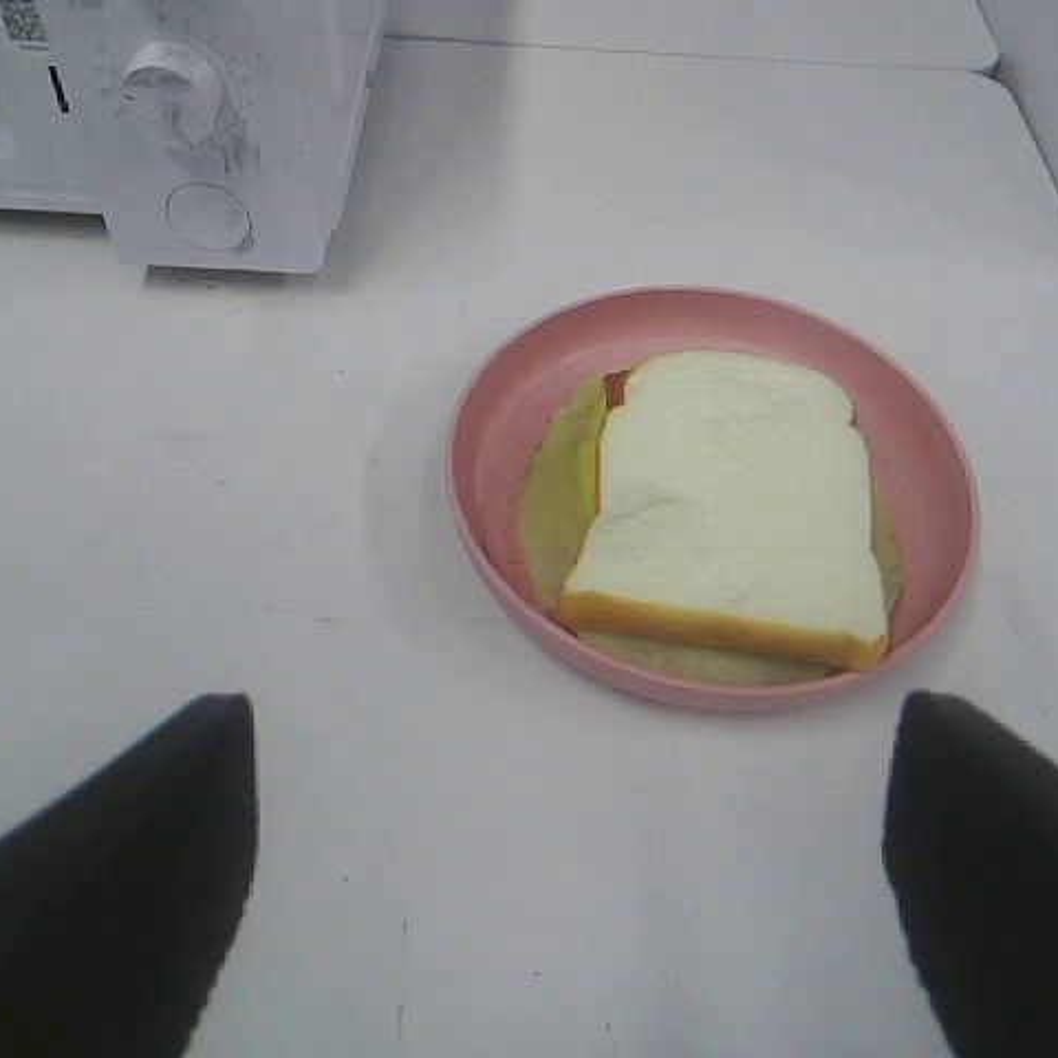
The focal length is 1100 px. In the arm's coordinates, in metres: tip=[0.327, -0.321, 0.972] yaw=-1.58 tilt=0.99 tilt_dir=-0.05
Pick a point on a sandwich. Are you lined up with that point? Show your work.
Sandwich: pixel (730, 508)
Spot straight below the gripper: below the image
Error right in the image: about 0.073 m
Error up in the image: about 0.177 m
Image right, in the arm's axes = (cos(yaw), sin(yaw)) = (cos(-1.58), sin(-1.58)) = (-0.009, -1.000)
Image up, in the arm's axes = (-sin(yaw), cos(yaw)) = (1.000, -0.009)
Move = error right * image right + error up * image up = 0.073 * (-0.009, -1.000) + 0.177 * (1.000, -0.009) = (0.176, -0.075) m
Target = tip + move = (0.327, -0.321) + (0.176, -0.075) = (0.503, -0.396) m
Length of the move = sqrt(0.176^2 + (-0.075)^2) = 0.191 m
Lined up (within 0.02 m)? 0.191 >= 0.02, so no
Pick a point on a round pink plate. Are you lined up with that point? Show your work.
Round pink plate: pixel (494, 422)
Spot straight below the gripper: below the image
Error right in the image: about -0.012 m
Error up in the image: about 0.246 m
Image right, in the arm's axes = (cos(yaw), sin(yaw)) = (cos(-1.58), sin(-1.58)) = (-0.009, -1.000)
Image up, in the arm's axes = (-sin(yaw), cos(yaw)) = (1.000, -0.009)
Move = error right * image right + error up * image up = -0.012 * (-0.009, -1.000) + 0.246 * (1.000, -0.009) = (0.246, 0.010) m
Target = tip + move = (0.327, -0.321) + (0.246, 0.010) = (0.573, -0.311) m
Length of the move = sqrt(0.246^2 + 0.010^2) = 0.246 m
Lined up (within 0.02 m)? 0.246 >= 0.02, so no
